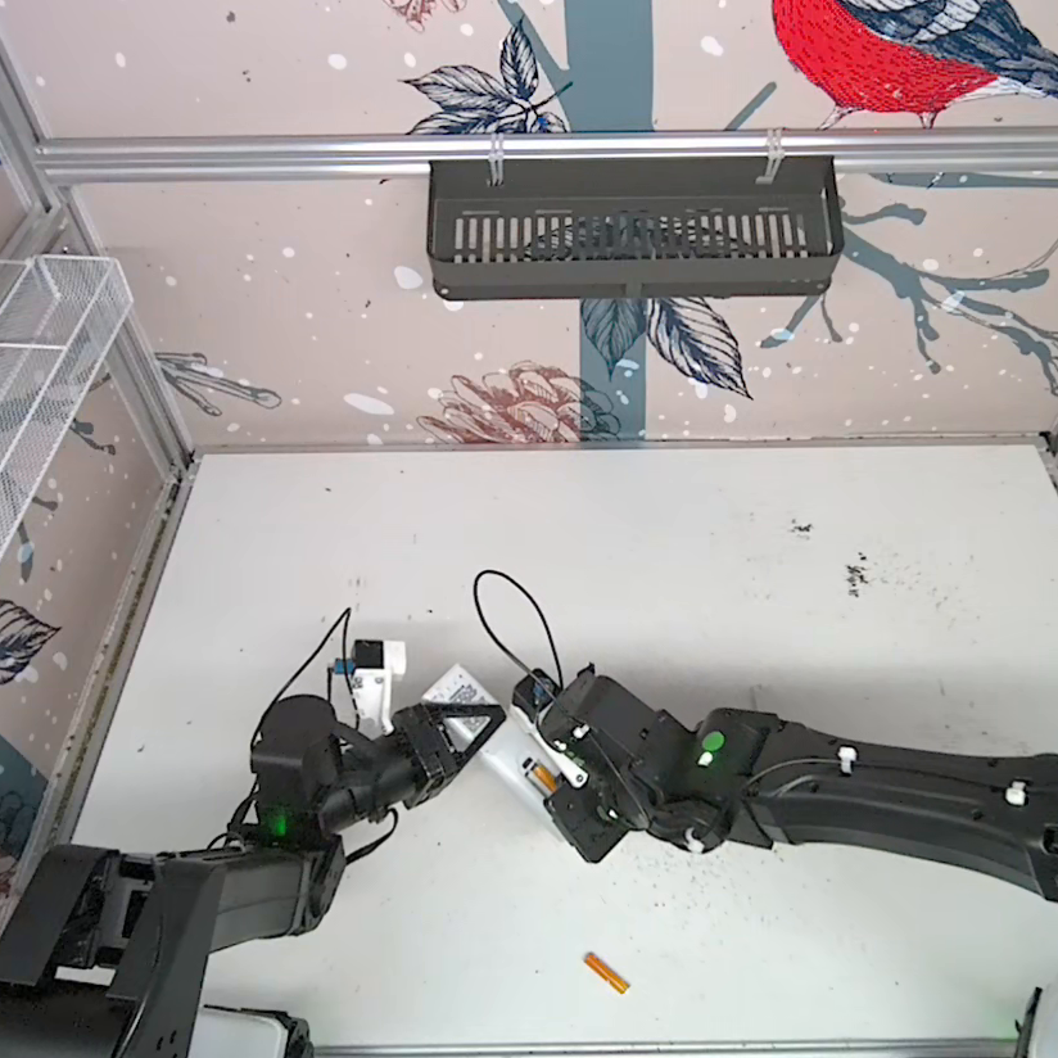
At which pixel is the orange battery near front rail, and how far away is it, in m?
(591, 959), 0.828 m
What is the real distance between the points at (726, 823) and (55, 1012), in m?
0.375
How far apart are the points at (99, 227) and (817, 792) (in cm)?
98.2
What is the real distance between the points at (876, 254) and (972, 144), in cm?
16.9
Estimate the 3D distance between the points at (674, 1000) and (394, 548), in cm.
60.8
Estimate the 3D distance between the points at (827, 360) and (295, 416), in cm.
71.2
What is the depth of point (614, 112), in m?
0.971
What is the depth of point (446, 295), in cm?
94.6
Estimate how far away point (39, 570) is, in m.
1.005
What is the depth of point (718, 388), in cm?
124.5
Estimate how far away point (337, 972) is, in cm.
83.2
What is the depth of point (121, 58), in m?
0.917
